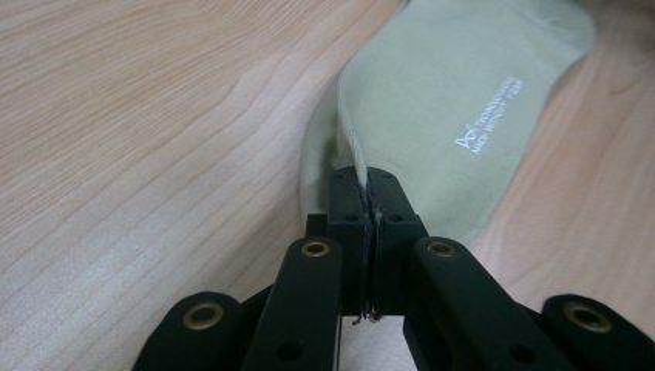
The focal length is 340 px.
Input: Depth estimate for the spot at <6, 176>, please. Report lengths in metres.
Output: 0.110 metres, roughly.
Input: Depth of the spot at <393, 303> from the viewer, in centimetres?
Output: Depth: 8.1 centimetres.
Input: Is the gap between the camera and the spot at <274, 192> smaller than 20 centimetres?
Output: yes
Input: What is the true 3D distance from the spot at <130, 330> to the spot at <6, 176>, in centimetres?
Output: Estimated: 6.7 centimetres.
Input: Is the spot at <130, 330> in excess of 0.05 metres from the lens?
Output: yes
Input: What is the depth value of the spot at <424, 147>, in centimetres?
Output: I'd estimate 12.5 centimetres.
